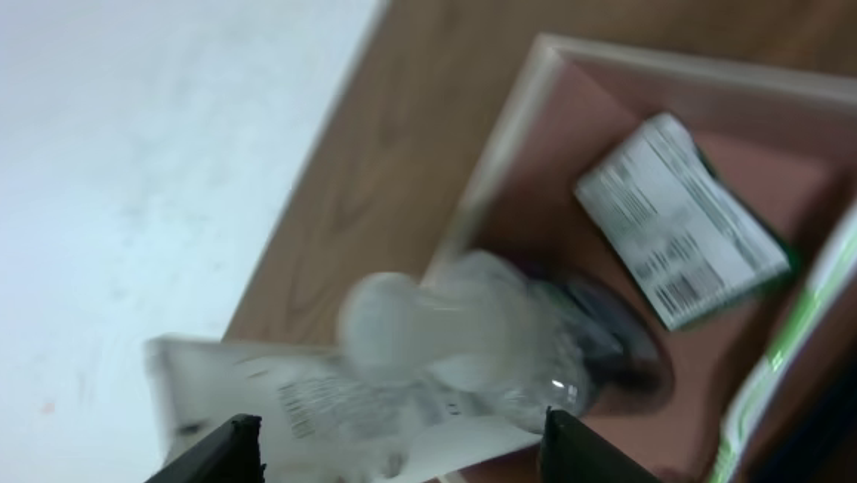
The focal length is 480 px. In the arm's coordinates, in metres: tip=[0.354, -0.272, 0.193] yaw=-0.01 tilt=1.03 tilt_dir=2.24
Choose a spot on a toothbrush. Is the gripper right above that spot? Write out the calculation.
Toothbrush: pixel (838, 260)
Where the gripper would land: (683, 418)
Gap right in the image ≈ 0.067 m
Gap up in the image ≈ 0.062 m
Image right, in the arm's axes = (cos(yaw), sin(yaw)) = (cos(-0.01), sin(-0.01)) = (1.000, -0.010)
Image up, in the arm's axes = (-sin(yaw), cos(yaw)) = (0.010, 1.000)
Move = gap right × image right + gap up × image up = 0.067 × (1.000, -0.010) + 0.062 × (0.010, 1.000) = (0.068, 0.061) m
Goal = tip + move = (0.354, -0.272) + (0.068, 0.061) = (0.422, -0.211) m
Distance to move = √(0.068² + 0.061²) = 0.091 m
Lined up (within 0.02 m)? 0.091 ≥ 0.02, so no
